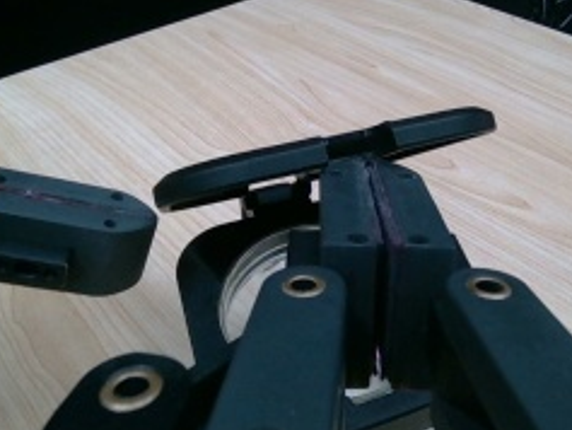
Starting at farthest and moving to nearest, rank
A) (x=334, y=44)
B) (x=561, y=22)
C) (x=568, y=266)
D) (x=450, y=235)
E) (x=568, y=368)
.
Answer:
(x=561, y=22) > (x=334, y=44) > (x=568, y=266) > (x=450, y=235) > (x=568, y=368)

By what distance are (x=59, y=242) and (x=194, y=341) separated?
40 millimetres

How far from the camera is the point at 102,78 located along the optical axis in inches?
15.73

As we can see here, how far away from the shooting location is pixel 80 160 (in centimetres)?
32.5

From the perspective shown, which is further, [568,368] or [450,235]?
[450,235]

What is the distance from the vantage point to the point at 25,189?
13.1 cm

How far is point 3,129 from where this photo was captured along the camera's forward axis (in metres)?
0.35

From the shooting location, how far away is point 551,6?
4.894 feet

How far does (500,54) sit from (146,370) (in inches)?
16.89

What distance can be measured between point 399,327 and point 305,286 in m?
0.02

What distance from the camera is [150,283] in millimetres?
254

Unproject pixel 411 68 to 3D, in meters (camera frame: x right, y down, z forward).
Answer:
(0.099, -0.114, 0.400)

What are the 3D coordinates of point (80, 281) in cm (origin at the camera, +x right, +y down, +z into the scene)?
(-5.0, 1.6, 13.4)

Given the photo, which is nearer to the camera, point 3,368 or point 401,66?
point 3,368

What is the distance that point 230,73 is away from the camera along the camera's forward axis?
1.310ft

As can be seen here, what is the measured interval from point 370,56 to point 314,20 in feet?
0.27

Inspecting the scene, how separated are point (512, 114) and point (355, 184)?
0.30 m

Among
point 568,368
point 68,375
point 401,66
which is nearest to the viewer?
point 568,368

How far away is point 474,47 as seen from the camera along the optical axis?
1.395 ft

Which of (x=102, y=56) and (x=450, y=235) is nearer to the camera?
(x=450, y=235)

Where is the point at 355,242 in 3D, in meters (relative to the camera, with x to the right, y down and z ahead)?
(0.011, 0.004, 0.081)

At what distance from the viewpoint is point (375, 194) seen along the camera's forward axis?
0.314 ft
